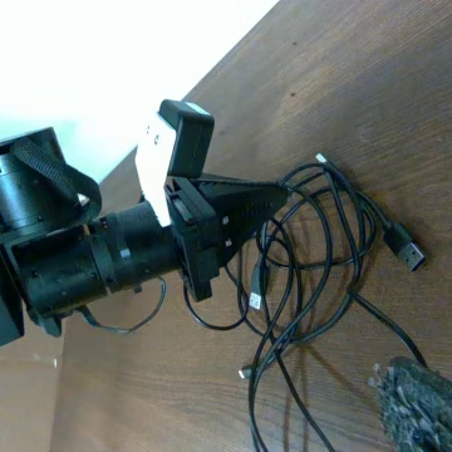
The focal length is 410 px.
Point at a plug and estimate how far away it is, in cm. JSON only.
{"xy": [399, 240], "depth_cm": 24.6}
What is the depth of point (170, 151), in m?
0.249
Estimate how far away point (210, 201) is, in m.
0.278
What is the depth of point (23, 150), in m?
0.231
